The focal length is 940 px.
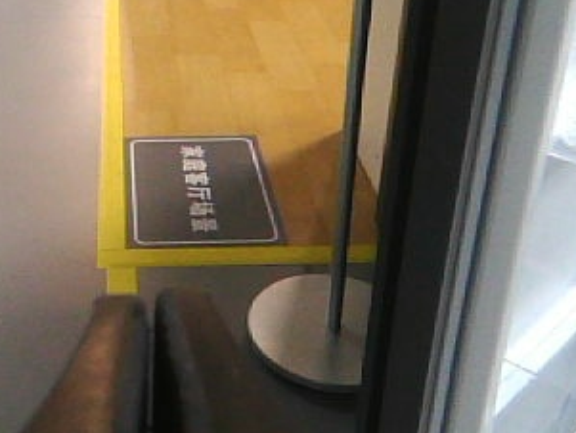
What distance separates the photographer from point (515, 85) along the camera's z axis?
0.667 meters

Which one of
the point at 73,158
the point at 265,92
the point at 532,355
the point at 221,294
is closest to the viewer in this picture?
the point at 532,355

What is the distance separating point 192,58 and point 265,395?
8.243 feet

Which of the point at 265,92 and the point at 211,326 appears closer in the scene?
the point at 211,326

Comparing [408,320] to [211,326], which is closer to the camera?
[211,326]

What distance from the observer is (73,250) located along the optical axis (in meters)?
1.741

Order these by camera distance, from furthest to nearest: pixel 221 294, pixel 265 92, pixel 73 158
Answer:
pixel 265 92, pixel 73 158, pixel 221 294

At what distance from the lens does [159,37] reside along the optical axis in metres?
2.685

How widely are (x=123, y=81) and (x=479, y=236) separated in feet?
5.919

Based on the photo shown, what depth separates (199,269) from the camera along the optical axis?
171.6 cm

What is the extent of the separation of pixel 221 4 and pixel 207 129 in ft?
2.849

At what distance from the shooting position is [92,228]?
1.801 meters

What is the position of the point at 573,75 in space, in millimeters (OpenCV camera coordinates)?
(194, -98, 685)

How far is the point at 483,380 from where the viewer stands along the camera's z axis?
2.613 feet

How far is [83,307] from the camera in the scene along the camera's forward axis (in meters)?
1.598

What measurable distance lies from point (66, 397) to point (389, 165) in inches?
25.95

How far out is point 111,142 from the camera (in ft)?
6.905

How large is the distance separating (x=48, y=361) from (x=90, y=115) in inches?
34.44

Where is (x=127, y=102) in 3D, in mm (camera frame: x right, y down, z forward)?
(-395, -280, 2304)

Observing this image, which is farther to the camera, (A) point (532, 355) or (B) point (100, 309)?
(A) point (532, 355)

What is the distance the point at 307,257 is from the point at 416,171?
106.2 centimetres

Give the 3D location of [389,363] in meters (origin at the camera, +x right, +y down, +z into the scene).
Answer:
(0.082, 0.120, 0.820)

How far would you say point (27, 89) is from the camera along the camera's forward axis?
7.643 feet
